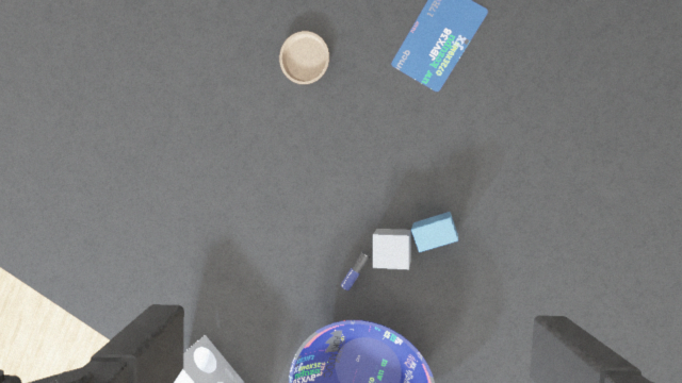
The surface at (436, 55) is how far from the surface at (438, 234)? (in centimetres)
17.0

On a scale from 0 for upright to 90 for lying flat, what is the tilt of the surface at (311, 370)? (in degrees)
39

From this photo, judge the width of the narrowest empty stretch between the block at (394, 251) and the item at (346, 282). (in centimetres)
0.6

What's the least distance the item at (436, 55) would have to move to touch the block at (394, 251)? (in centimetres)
13.9

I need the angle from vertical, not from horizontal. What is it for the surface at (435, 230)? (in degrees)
90

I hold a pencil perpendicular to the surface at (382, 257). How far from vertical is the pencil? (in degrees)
0

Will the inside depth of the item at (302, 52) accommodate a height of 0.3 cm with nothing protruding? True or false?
True

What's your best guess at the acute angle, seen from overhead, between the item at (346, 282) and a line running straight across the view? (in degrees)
59

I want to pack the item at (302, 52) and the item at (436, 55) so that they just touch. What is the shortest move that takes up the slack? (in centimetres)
6.2

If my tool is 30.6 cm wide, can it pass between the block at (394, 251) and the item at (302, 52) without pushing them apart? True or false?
False

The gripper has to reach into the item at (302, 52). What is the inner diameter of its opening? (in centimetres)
4.6

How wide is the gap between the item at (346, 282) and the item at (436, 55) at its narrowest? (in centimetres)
17.6

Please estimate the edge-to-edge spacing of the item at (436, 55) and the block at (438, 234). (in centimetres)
11.8

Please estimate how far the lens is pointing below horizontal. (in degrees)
75

